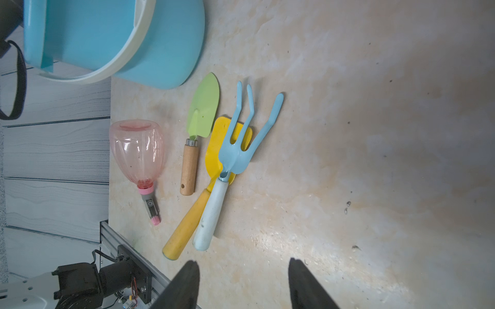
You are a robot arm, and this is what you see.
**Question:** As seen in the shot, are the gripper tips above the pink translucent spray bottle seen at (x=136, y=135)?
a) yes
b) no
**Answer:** b)

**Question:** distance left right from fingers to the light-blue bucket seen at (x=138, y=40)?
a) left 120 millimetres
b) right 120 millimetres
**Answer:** a)

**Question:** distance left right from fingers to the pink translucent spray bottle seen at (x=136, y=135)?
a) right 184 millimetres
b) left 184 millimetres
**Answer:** b)

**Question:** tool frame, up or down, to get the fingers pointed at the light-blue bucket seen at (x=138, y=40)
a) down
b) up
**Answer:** b)

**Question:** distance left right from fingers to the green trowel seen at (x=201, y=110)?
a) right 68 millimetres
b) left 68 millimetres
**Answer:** b)

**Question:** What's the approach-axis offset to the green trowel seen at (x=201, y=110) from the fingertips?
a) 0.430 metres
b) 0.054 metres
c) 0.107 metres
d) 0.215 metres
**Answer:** d)

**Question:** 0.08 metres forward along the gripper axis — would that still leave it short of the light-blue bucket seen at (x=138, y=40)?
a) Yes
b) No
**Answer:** a)

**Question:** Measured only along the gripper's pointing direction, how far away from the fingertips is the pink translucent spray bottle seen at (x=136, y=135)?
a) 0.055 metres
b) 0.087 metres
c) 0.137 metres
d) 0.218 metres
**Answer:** d)

